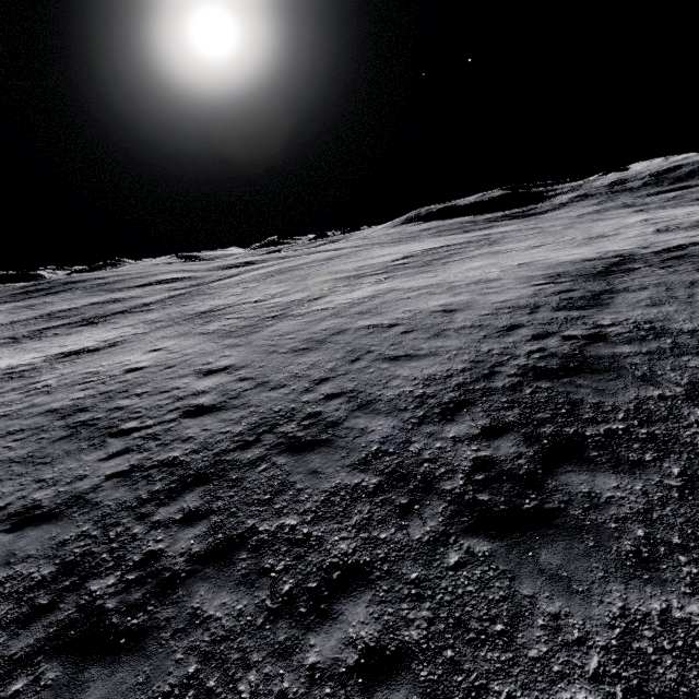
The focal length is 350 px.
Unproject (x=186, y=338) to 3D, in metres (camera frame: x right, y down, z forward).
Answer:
(-9.27, -0.65, 19.84)

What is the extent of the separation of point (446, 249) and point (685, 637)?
1262 inches

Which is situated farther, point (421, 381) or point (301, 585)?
point (421, 381)

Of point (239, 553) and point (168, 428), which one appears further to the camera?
point (168, 428)

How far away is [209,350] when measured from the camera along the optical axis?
16.1 metres

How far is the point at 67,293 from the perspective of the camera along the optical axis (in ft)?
253

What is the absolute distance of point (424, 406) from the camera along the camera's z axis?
7.85 m

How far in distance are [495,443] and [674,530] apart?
2503 millimetres

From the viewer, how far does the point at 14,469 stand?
950 centimetres

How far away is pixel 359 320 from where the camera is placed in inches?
578

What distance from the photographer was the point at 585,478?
17.5 feet

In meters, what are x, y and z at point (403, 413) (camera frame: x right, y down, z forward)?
(1.21, 1.43, 7.82)

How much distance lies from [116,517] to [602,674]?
7.89 m

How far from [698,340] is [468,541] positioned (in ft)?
23.5

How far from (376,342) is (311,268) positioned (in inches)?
1208

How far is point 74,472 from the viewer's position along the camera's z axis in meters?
8.73

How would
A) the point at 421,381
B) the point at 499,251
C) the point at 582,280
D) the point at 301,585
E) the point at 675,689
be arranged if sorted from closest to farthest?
1. the point at 675,689
2. the point at 301,585
3. the point at 421,381
4. the point at 582,280
5. the point at 499,251

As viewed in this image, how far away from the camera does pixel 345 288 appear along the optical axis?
74.3 ft

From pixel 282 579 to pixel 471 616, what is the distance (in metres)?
2.56

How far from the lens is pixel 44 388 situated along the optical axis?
16.6 meters

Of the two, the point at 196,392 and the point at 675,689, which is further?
the point at 196,392

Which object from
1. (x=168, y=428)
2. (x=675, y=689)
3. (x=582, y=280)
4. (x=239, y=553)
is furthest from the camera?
(x=582, y=280)

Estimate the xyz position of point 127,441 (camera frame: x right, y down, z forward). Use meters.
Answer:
(-6.08, 2.53, 9.56)
